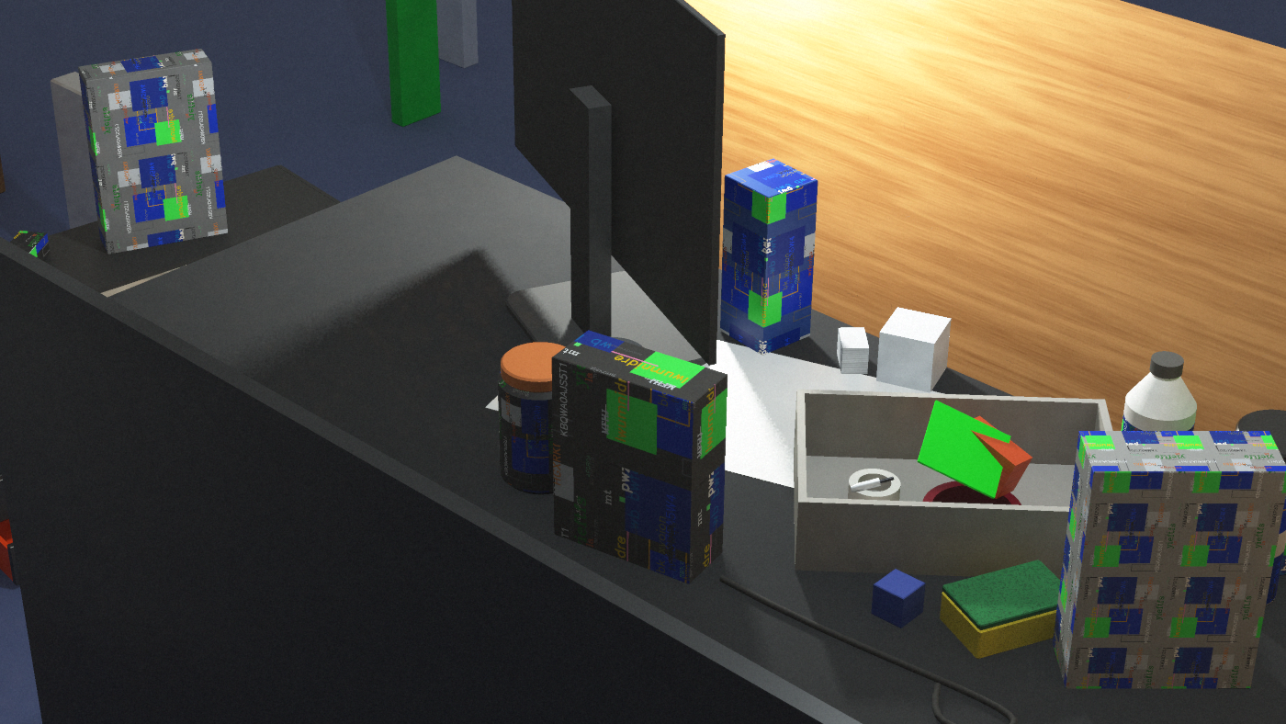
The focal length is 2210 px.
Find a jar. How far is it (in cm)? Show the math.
Pixel: (526, 417)
Endpoints: (521, 491), (532, 342)
Apparent size = √((532 - 521)² + (491 - 342)²) = 149 px
Physical size ≈ 14.4 cm
Depth = focal length · physical size / apparent size = 2210 · 14.4 / 149 = 213.6 cm
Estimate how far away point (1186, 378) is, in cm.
258.7
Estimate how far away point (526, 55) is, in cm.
247.9
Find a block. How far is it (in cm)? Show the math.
Pixel: (913, 349)
Endpoints: (879, 342), (947, 357)
Apparent size = √((947 - 879)² + (357 - 342)²) = 70 px
Physical size ≈ 7.3 cm
Depth = focal length · physical size / apparent size = 2210 · 7.3 / 70 = 230.5 cm
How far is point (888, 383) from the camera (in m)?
2.323
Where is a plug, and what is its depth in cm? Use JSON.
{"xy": [869, 484], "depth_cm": 209.9}
